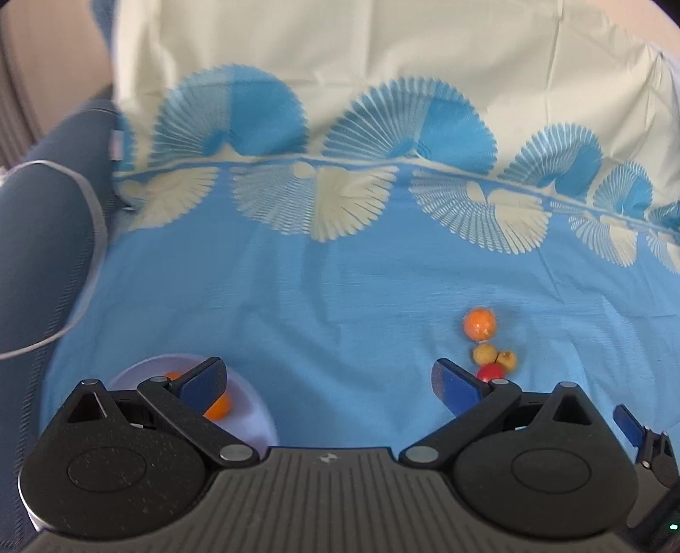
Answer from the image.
Question: Where along the depth axis is the red fruit at <491, 371>, counting from the camera? Answer in a sentence.
Answer: The distance from the camera to the red fruit at <491, 371> is 0.277 meters.

Question: Say which is nearer to the lens: the pale bowl at <255, 419> or pixel <358, 223>. Answer in a sentence.
Answer: Of the pale bowl at <255, 419> and pixel <358, 223>, the one in front from the camera's view is the pale bowl at <255, 419>.

Question: Give the depth of pixel <465, 429> relative to the camera. Tell me briefly.
Answer: The camera is separated from pixel <465, 429> by 0.068 meters.

Question: What's the depth to pixel <366, 86>? Tell me briefly.
Answer: Pixel <366, 86> is at a depth of 0.378 meters.

Question: Which is further into the scene, pixel <322, 343> or pixel <456, 141>? Answer in a sentence.
Answer: Comparing how far pixel <322, 343> and pixel <456, 141> are from the camera, the farther is pixel <456, 141>.

Question: distance camera pixel <391, 33>
Tell me briefly.
Answer: Pixel <391, 33> is at a depth of 0.325 meters.

